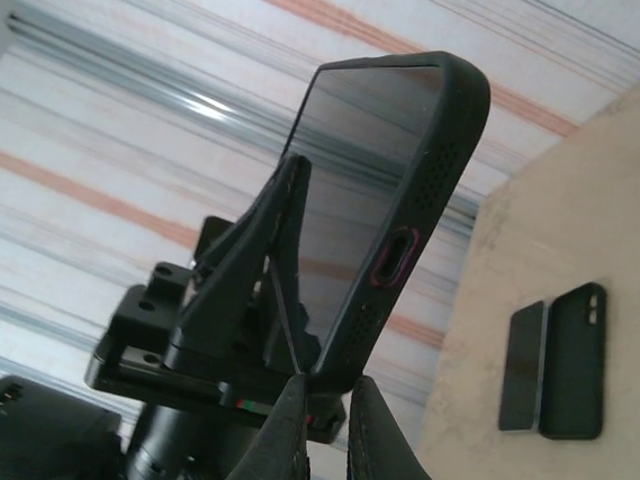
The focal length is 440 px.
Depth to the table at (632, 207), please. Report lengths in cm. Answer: About 43.6 cm
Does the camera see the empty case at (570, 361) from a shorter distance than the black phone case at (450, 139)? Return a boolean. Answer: False
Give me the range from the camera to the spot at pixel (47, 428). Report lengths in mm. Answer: About 194 mm
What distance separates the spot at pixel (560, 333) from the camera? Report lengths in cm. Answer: About 45.3 cm
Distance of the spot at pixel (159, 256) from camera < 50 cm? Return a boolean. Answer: False
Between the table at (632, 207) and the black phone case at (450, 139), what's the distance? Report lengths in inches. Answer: About 18.3 in
